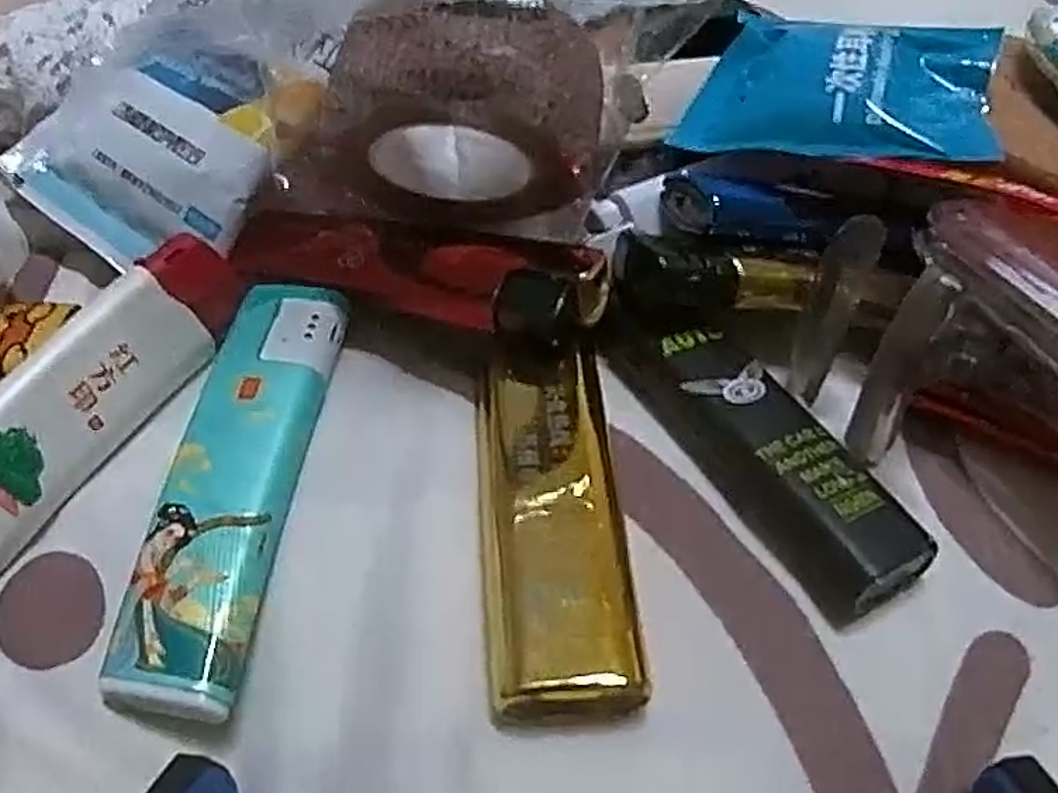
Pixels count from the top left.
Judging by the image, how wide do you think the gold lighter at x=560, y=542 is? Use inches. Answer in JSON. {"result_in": 0.8}
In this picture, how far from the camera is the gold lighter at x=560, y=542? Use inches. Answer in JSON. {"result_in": 4.8}
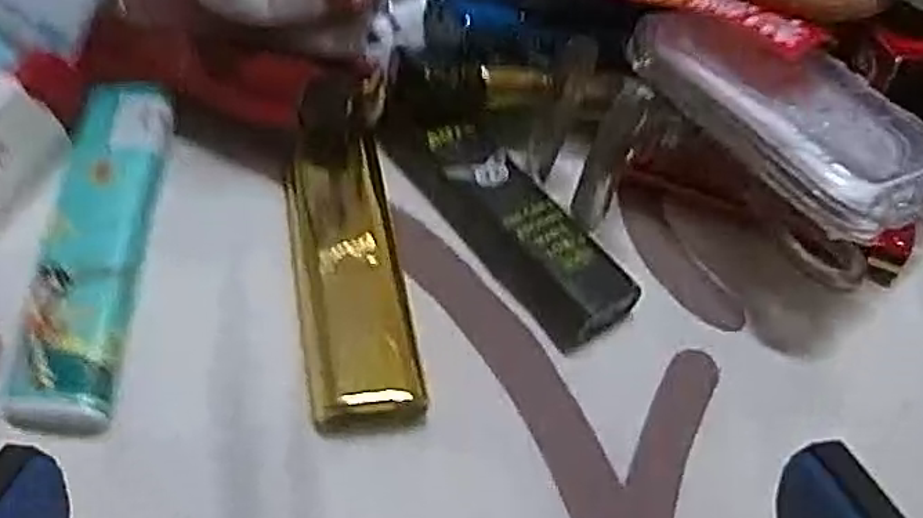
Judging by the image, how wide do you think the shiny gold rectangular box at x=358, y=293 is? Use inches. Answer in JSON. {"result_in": 0.8}
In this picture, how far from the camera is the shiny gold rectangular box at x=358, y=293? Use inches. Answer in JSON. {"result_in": 6.4}
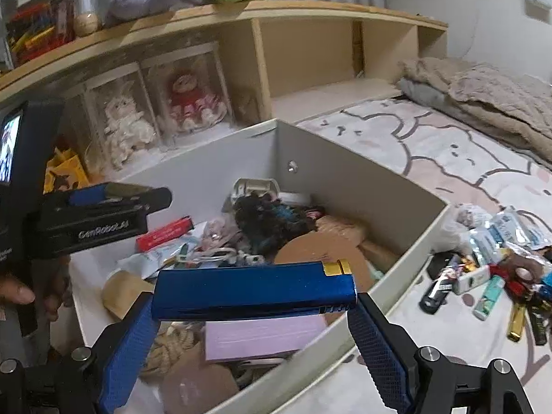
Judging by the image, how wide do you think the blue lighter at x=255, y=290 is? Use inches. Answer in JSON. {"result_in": 0.8}
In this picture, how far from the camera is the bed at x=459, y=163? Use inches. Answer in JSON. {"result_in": 19.1}
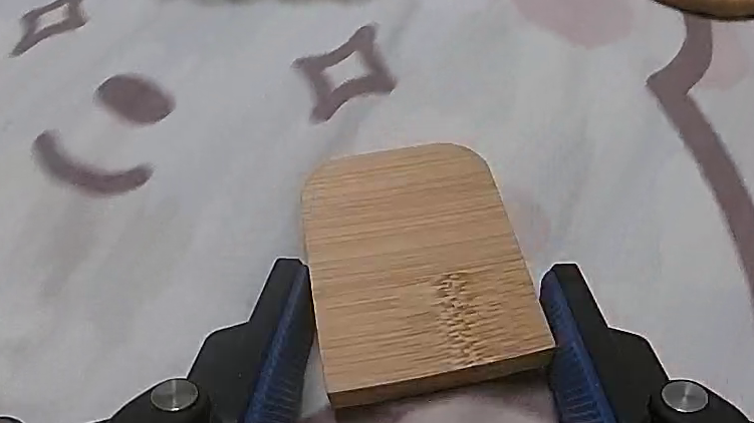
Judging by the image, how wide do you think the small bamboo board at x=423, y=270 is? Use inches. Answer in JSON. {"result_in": 1.6}
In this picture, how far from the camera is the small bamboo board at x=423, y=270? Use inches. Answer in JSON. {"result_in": 4.5}
